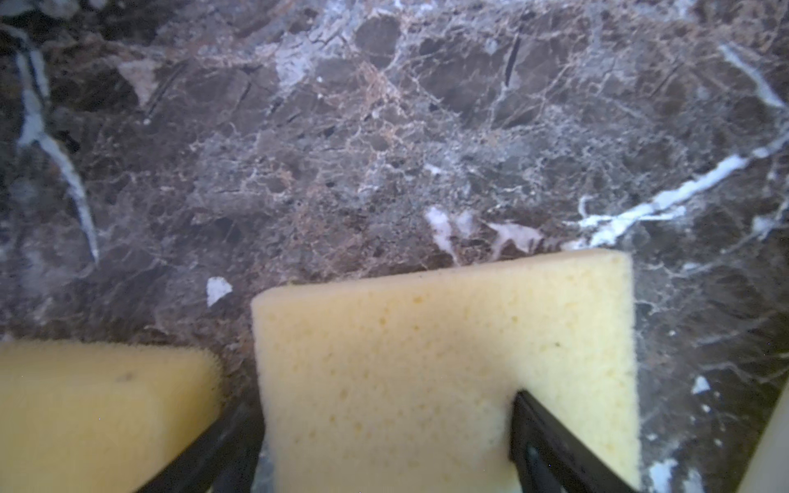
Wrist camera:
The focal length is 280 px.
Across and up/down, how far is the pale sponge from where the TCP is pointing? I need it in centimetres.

Right by 1.7 cm / up by 2.6 cm.

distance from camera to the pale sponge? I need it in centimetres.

Approx. 8.0 cm.

